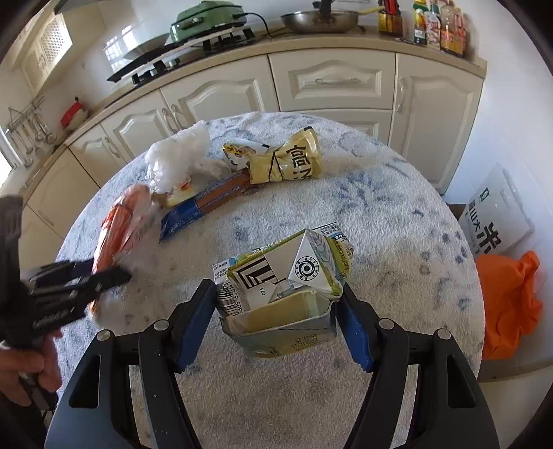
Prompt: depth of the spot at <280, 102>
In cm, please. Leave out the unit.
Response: 62.1

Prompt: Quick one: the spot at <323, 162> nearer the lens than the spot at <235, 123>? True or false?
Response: True

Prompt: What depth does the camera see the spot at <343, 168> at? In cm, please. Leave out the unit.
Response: 19.9

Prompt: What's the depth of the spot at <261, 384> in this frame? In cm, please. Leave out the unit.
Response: 10.8

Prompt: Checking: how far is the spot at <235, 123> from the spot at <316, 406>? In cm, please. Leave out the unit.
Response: 35.3

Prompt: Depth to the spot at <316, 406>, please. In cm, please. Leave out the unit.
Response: 9.3

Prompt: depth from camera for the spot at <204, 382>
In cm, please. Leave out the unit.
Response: 11.3

